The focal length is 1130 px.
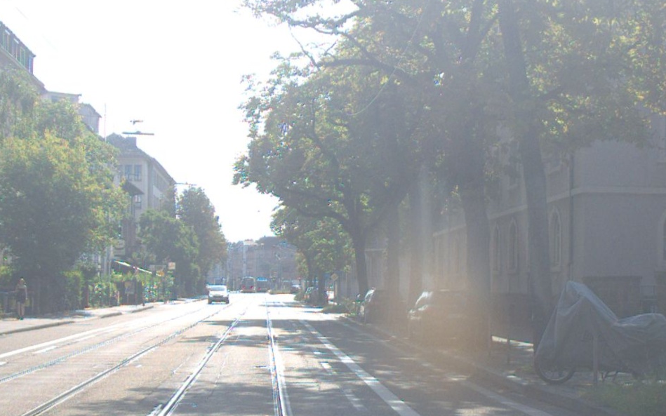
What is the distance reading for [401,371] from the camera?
20956 millimetres

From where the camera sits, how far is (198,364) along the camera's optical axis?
21.8m

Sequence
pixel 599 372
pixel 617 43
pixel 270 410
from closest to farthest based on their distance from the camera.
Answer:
pixel 270 410
pixel 599 372
pixel 617 43

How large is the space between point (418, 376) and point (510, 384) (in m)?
1.80

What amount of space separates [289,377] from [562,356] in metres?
4.64

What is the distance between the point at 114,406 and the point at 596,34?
42.4ft

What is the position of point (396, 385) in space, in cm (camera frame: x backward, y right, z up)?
(-1774, 99, -266)

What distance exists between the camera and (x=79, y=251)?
59.6 m

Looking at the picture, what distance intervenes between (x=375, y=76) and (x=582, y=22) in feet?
32.1

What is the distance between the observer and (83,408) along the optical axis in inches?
547

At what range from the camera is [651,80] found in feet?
74.6

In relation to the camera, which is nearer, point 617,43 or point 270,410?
point 270,410

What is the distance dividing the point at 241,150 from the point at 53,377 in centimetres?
3822

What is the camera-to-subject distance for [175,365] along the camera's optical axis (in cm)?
2152

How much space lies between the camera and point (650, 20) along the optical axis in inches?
891

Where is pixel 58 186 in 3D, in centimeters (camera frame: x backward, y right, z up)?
(-5860, -1423, 106)

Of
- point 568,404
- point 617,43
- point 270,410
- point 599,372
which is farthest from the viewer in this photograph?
point 617,43

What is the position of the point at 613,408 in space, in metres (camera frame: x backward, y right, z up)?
(-13.31, 3.30, -2.25)

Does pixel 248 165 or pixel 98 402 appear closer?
pixel 98 402

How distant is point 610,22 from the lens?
23119 mm

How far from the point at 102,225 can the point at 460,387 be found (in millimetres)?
49312

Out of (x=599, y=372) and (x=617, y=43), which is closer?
(x=599, y=372)

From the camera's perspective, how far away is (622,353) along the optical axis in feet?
54.7
